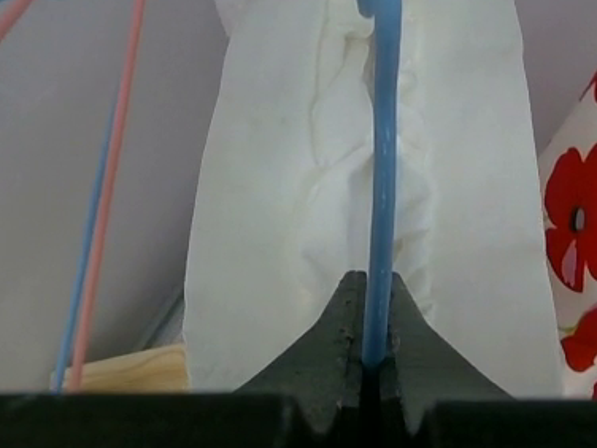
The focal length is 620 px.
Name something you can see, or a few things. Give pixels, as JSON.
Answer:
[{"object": "blue hanger", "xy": [377, 142]}]

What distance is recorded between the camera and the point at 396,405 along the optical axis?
0.071 m

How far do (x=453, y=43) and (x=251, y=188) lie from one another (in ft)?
0.244

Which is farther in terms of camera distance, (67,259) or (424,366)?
(67,259)

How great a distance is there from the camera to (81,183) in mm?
517

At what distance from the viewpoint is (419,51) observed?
0.182 m

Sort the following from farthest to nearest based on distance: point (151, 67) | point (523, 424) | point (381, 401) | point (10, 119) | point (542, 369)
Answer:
point (151, 67) > point (10, 119) > point (542, 369) > point (381, 401) > point (523, 424)

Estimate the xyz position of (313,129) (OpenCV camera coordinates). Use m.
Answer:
(0.004, -0.028, 0.181)

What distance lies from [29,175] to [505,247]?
0.389 metres

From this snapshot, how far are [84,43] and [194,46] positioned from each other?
129mm

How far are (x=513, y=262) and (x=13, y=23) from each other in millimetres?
358

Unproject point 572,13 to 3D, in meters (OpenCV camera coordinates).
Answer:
(0.201, -0.156, 0.431)

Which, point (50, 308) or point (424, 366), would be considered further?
point (50, 308)

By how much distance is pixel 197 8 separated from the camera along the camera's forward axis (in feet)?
1.813

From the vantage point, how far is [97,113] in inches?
19.72

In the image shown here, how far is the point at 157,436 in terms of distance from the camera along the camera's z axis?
3.4 cm

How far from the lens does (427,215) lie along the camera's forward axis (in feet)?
0.565

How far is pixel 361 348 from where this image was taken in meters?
0.095
